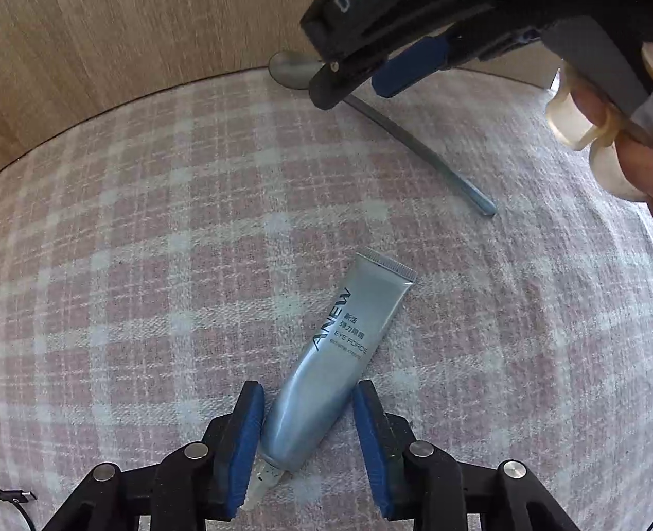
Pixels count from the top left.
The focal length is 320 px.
**Has the spot at pixel x=533, y=185 got more than 98 millimeters of space between it and the camera? (Y/N)**
Y.

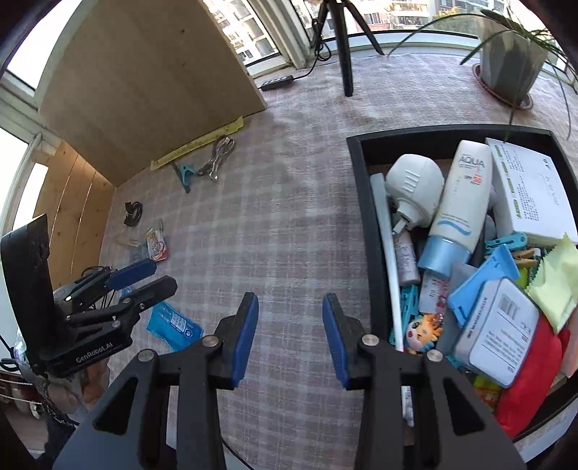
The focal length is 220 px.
**Has the spot at pixel x=380, y=295 got more than 90 millimeters of space between it and the camera? (Y/N)**
Y.

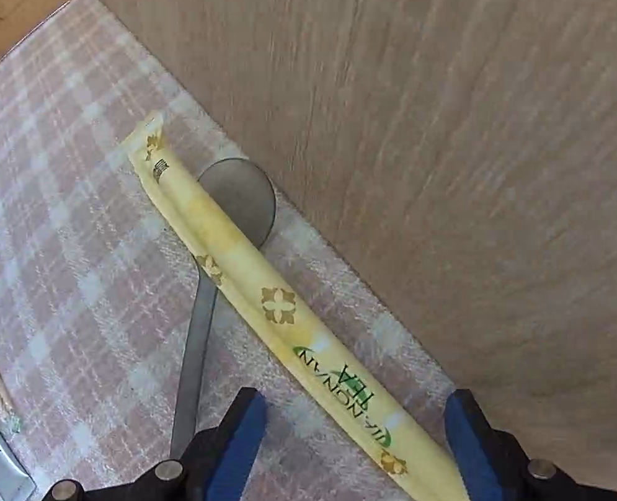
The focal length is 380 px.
**Has the spot at pixel x=203, y=376 got more than 60 millimeters of space between it and the camera? (Y/N)**
Y.

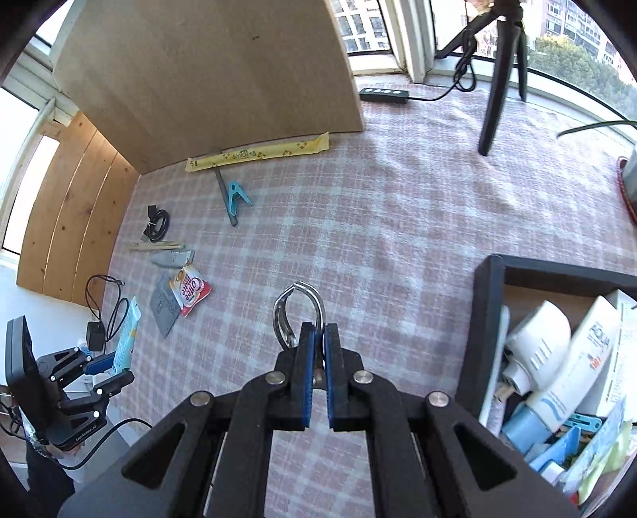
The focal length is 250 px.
**Has the spot at pixel x=334, y=461 got more than 400 millimeters of space between it and the camera? (Y/N)**
N.

